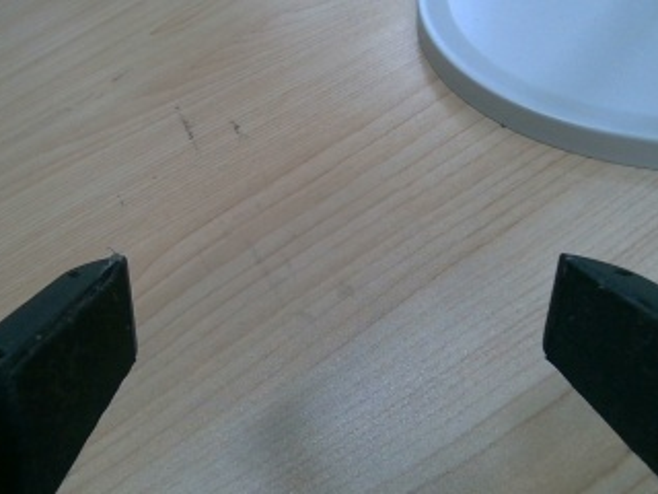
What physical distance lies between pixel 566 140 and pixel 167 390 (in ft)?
0.546

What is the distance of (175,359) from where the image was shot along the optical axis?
15.5cm

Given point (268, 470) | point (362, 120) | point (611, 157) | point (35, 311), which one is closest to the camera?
point (35, 311)

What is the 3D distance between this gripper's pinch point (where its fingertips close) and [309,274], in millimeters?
50

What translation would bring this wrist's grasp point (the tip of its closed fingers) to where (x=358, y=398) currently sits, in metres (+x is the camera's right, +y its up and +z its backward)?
(0.009, -0.039, -0.024)

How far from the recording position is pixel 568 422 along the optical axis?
0.125 meters

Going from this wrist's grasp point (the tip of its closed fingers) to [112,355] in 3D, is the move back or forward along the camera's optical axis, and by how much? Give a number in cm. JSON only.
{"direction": "back", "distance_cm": 3.0}

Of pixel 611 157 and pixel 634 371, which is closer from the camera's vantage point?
pixel 634 371

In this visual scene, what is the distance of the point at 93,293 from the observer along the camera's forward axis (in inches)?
3.05

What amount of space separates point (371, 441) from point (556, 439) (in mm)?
49

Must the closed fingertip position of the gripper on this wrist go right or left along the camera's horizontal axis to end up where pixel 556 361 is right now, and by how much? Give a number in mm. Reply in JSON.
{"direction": "right", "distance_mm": 48}

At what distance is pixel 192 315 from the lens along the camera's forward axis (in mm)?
163

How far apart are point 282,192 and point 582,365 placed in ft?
0.413

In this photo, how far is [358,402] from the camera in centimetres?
13.7

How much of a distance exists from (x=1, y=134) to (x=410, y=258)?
250 mm

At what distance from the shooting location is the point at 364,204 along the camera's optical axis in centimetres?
17.4

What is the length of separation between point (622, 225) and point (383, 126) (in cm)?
9.4

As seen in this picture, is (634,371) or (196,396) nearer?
(634,371)

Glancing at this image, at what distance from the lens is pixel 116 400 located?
15.1 cm

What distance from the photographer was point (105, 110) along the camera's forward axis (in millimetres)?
239

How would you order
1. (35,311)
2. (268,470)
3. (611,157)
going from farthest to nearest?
1. (611,157)
2. (268,470)
3. (35,311)

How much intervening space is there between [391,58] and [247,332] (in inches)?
5.68

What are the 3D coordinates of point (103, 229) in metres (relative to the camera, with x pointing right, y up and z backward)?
(-0.102, 0.008, -0.194)

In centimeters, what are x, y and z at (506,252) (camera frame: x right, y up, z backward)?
(5.9, -0.2, -15.4)

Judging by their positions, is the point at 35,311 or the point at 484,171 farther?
the point at 484,171

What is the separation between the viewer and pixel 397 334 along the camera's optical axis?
146mm

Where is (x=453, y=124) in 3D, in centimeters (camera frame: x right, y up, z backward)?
(5.0, 5.0, -18.6)
